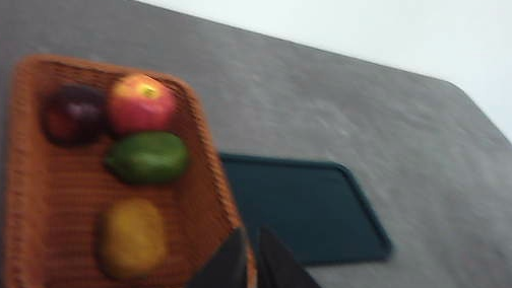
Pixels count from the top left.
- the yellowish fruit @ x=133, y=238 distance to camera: 15.1 inches
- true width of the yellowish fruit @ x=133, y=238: 2.3 inches
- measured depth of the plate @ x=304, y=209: 23.4 inches
